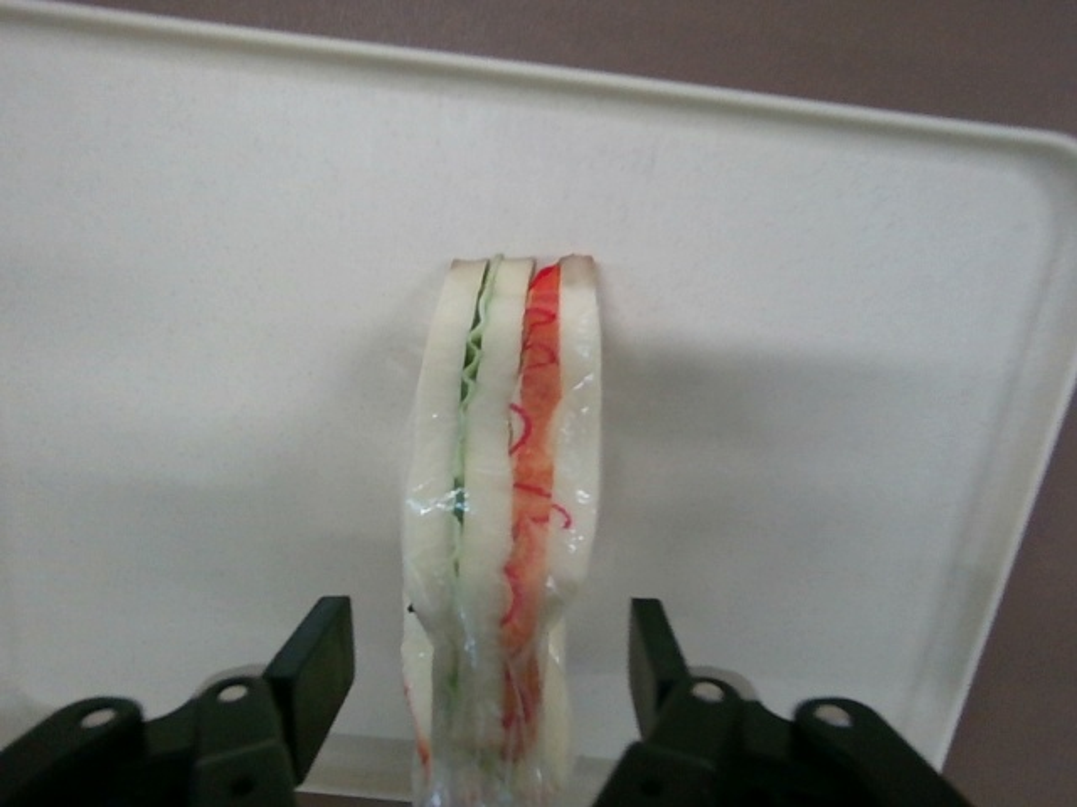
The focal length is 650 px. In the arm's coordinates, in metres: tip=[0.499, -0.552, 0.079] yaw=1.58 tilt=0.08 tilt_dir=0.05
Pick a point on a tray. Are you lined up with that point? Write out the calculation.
Tray: pixel (202, 253)
Where the gripper would land: (494, 621)
Error right in the image ≈ -0.096 m
Error up in the image ≈ 0.091 m
Image right, in the arm's axes = (cos(yaw), sin(yaw)) = (cos(1.58), sin(1.58)) = (-0.009, 1.000)
Image up, in the arm's axes = (-sin(yaw), cos(yaw)) = (-1.000, -0.009)
Move = error right × image right + error up × image up = -0.096 × (-0.009, 1.000) + 0.091 × (-1.000, -0.009) = (-0.090, -0.097) m
New position = tip + move = (0.499, -0.552) + (-0.090, -0.097) = (0.409, -0.649) m
Length of the move = √((-0.090)² + (-0.097)²) = 0.132 m
Lined up (within 0.02 m)? 0.132 ≥ 0.02, so no
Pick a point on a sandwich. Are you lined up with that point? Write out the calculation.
Sandwich: pixel (504, 490)
Where the gripper would land: (494, 621)
Error right in the image ≈ 0.003 m
Error up in the image ≈ 0.036 m
Image right, in the arm's axes = (cos(yaw), sin(yaw)) = (cos(1.58), sin(1.58)) = (-0.009, 1.000)
Image up, in the arm's axes = (-sin(yaw), cos(yaw)) = (-1.000, -0.009)
Move = error right × image right + error up × image up = 0.003 × (-0.009, 1.000) + 0.036 × (-1.000, -0.009) = (-0.036, 0.003) m
New position = tip + move = (0.499, -0.552) + (-0.036, 0.003) = (0.463, -0.549) m
Length of the move = √((-0.036)² + 0.003²) = 0.036 m
Lined up (within 0.02 m)? 0.036 ≥ 0.02, so no
